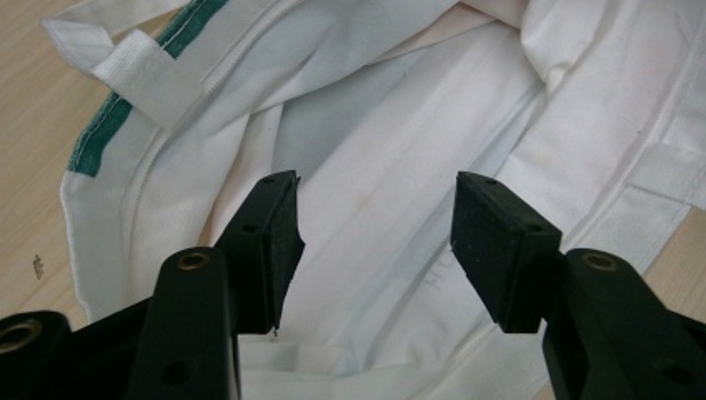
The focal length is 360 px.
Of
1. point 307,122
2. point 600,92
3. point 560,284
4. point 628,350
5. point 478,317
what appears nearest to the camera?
point 628,350

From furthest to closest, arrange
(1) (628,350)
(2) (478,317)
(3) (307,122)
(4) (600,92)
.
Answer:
(3) (307,122)
(4) (600,92)
(2) (478,317)
(1) (628,350)

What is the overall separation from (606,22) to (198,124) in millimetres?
218

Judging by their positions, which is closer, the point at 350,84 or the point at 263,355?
the point at 263,355

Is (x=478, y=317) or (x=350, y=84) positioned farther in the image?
(x=350, y=84)

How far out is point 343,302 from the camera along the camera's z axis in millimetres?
194

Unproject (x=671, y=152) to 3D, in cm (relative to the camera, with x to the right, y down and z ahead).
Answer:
(14.6, -2.2, 16.4)

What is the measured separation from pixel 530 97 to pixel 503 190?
5.60 inches

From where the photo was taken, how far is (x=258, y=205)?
0.296 feet

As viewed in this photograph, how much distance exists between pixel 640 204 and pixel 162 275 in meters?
0.192

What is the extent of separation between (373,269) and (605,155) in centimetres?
13.2

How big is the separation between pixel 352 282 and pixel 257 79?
11.7cm

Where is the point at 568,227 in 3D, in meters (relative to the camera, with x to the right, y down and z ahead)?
(0.106, 0.013, 0.177)

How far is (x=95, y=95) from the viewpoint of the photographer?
25.6 centimetres

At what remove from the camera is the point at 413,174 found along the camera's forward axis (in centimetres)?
21.1

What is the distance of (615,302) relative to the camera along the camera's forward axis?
6.2cm

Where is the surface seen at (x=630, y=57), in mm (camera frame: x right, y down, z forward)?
(143, -74, 185)

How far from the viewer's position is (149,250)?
154 millimetres

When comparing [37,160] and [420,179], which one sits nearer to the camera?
[420,179]

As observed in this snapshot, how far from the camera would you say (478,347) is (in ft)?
0.518

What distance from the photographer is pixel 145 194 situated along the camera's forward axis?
0.155m

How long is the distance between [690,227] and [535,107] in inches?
4.00

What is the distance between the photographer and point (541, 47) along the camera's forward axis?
0.199m
